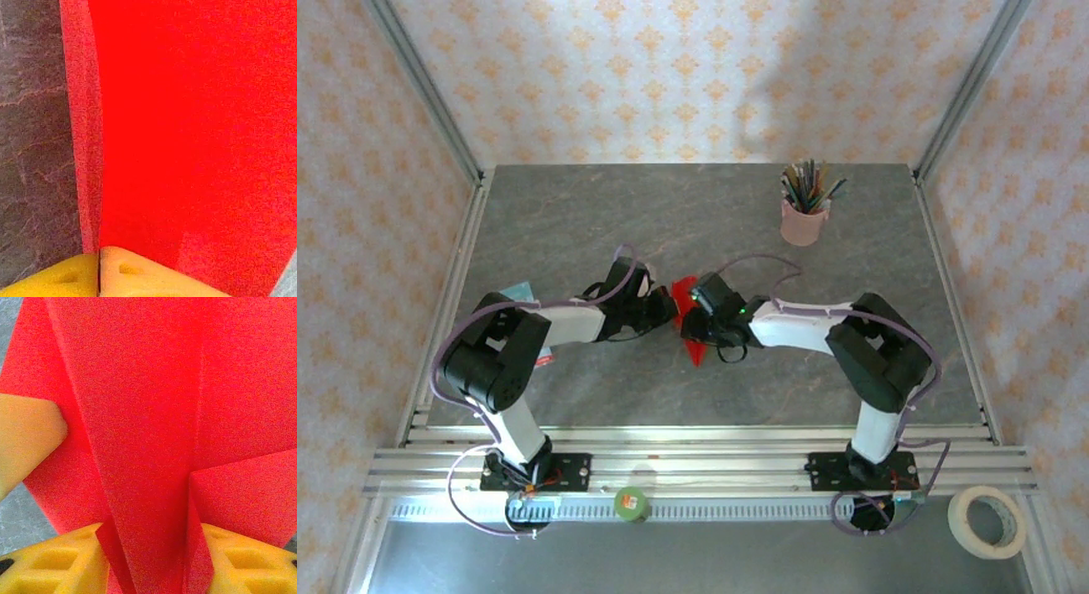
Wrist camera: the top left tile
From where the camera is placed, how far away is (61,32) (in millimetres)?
101

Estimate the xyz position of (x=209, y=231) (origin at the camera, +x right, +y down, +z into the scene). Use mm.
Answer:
(21, 28, 148)

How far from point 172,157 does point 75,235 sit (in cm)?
3.9

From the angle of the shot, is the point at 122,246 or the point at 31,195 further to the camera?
the point at 122,246

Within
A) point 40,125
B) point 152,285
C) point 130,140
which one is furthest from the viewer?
point 130,140

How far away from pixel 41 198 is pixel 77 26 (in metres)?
0.05

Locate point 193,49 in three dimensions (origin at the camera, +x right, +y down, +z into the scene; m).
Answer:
(0.014, -0.031, 0.129)

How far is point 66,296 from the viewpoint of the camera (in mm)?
72

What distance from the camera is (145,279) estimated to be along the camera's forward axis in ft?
0.25

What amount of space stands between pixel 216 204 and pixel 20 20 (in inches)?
3.58

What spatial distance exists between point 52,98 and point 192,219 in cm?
6.7

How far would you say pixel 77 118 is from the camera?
4.32 inches

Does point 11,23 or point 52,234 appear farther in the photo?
point 52,234

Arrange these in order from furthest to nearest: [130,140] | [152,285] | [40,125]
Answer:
1. [130,140]
2. [40,125]
3. [152,285]

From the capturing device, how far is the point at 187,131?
13.5 cm

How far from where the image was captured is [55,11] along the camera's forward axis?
0.325ft

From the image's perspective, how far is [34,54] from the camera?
0.10 m

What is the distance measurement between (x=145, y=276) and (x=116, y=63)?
61mm

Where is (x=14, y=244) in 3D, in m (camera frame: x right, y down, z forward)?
(-0.034, 0.024, 0.102)

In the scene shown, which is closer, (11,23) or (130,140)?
(11,23)

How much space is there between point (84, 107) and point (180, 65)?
0.04m

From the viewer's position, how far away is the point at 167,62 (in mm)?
125

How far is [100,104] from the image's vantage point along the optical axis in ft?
0.38
